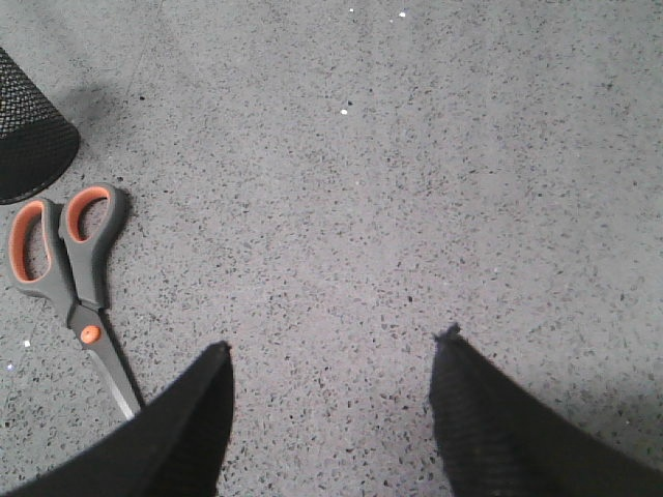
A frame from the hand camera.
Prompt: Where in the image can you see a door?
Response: Can't see any door.

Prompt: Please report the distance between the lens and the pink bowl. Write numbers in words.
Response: Not in frame.

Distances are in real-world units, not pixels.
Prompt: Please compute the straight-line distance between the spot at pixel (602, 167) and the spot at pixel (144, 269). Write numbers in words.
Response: Ten inches.

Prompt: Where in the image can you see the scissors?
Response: (68, 275)

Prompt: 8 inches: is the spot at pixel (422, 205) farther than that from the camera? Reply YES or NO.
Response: YES.

